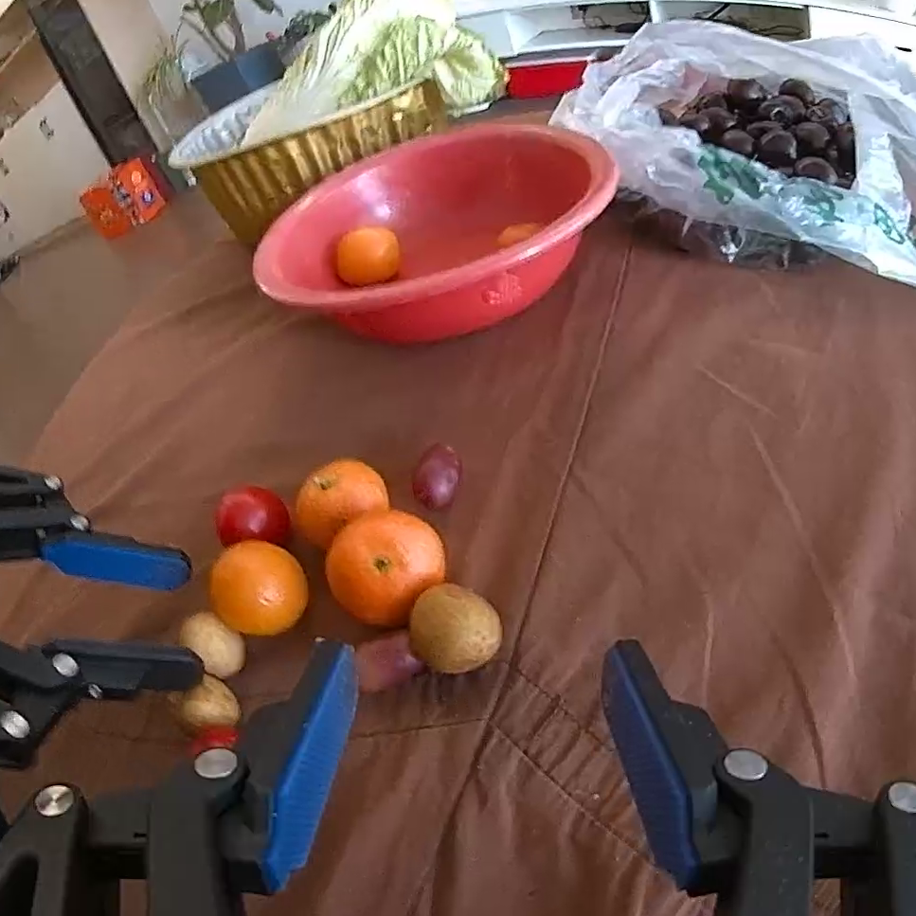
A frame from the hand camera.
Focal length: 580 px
<question>If each half of the frame held a separate inventory, which half's inventory, right or left, would contain the plastic bag at pixel (907, 222)?</question>
<answer>right</answer>
<question>If the centre marker had to be moved to sit on the plastic bag at pixel (907, 222), should the marker go left or right?</question>
<answer>right</answer>
<question>If the robot shifts sideways to the camera's left, does it go away from or toward the brown cloth at pixel (844, 495)?</question>
<answer>away from</answer>
